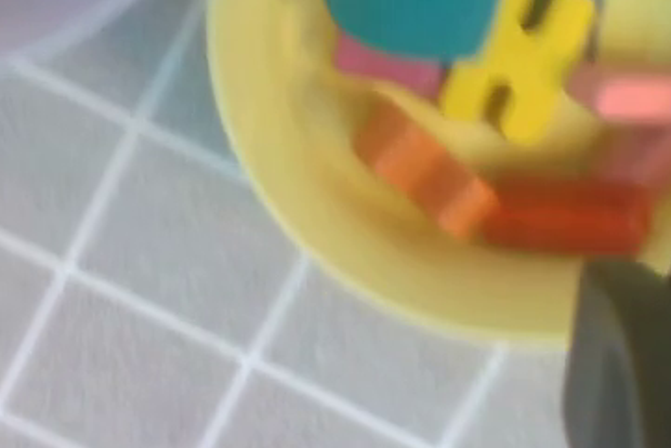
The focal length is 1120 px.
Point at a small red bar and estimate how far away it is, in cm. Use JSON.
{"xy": [592, 216], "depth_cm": 22.4}
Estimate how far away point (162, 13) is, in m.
0.25
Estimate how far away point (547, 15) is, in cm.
23.2
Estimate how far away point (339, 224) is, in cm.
22.1
